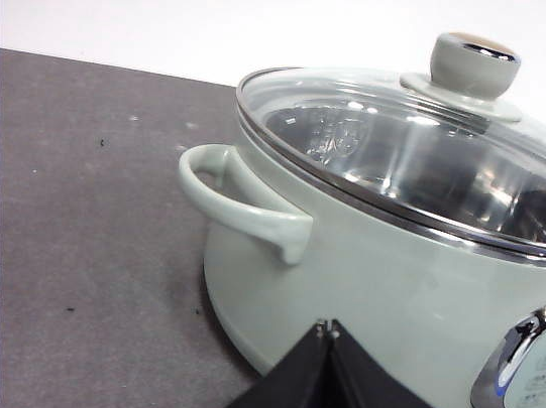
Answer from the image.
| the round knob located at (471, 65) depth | 0.23 meters |
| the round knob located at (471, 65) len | 0.04 meters |
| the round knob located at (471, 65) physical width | 0.03 meters |
